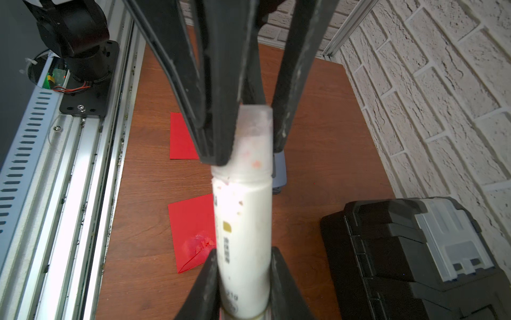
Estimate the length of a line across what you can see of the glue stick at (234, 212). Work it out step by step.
True span ≈ 2.2 cm
Edges: (214, 212), (271, 212)
Span in pixels = 271 − 214 = 57 px
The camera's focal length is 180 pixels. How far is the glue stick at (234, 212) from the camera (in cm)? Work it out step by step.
Depth = focal length × true span ÷ span in pixels = 180 × 2.2 ÷ 57 = 6.9 cm
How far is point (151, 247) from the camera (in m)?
0.30
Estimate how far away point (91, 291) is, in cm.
26.3
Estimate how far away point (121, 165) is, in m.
0.34
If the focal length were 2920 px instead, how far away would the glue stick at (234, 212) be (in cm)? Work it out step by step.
Depth = focal length × true span ÷ span in pixels = 2920 × 2.2 ÷ 57 = 112.7 cm
